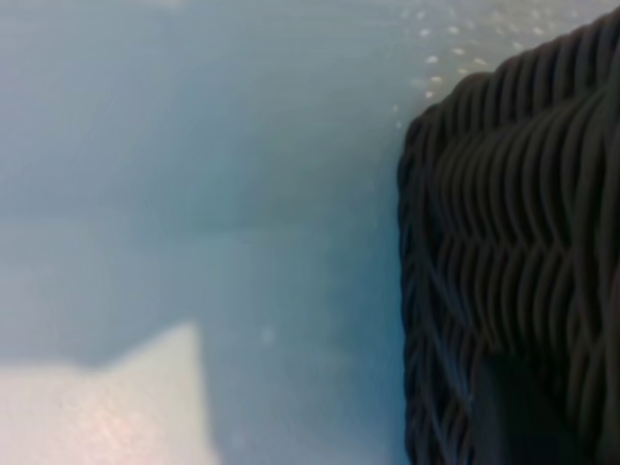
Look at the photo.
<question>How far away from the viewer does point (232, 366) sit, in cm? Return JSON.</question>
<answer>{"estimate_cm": 14.2}</answer>
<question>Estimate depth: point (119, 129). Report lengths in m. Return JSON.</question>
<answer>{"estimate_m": 0.120}</answer>
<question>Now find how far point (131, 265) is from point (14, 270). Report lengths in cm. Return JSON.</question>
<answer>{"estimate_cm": 2.5}</answer>
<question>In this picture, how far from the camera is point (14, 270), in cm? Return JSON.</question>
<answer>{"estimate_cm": 11.2}</answer>
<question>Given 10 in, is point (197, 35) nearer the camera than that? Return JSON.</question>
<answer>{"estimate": true}</answer>
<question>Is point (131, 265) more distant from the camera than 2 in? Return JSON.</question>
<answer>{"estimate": true}</answer>
